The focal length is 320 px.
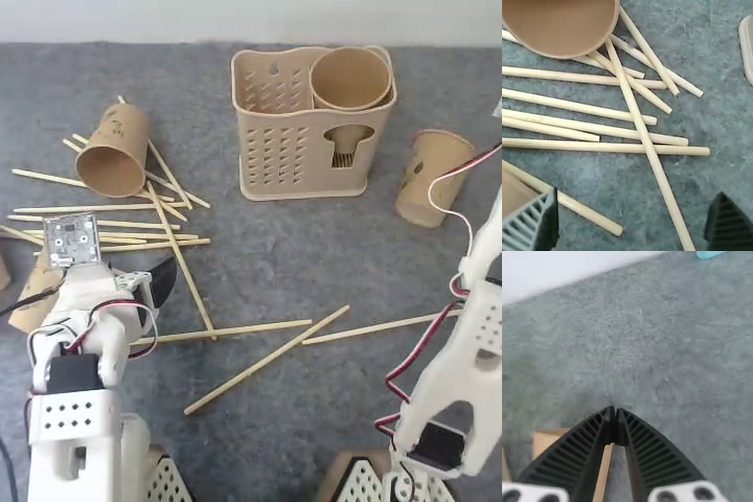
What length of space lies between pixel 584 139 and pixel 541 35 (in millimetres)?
75

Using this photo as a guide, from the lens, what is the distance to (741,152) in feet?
0.707

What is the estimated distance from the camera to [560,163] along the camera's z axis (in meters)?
0.192

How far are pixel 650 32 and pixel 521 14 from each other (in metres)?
0.095

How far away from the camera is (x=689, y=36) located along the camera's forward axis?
9.96 inches

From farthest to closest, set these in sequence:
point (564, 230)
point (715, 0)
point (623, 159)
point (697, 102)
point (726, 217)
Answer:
point (715, 0) → point (697, 102) → point (623, 159) → point (564, 230) → point (726, 217)

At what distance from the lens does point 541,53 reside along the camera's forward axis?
0.208 metres

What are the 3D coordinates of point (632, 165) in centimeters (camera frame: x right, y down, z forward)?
(0.3, 2.4, 19.9)

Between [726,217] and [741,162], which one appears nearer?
[726,217]

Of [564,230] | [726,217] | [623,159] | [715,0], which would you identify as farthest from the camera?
[715,0]

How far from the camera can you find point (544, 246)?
9.7 cm

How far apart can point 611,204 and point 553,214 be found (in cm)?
8.0

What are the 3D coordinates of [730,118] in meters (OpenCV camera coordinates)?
(0.068, -0.004, 0.226)

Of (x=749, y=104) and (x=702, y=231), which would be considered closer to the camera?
(x=702, y=231)

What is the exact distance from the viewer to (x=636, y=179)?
195 mm

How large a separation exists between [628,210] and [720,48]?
141 mm

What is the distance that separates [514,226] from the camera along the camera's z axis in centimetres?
9.6

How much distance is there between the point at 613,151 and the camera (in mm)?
198

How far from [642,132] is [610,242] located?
0.220ft

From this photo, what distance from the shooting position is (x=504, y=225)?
0.094 m

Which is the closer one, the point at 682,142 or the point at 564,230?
the point at 564,230

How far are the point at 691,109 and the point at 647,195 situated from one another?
2.68 inches

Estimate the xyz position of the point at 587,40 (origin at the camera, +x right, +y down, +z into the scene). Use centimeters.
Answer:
(-2.6, -5.4, 21.2)
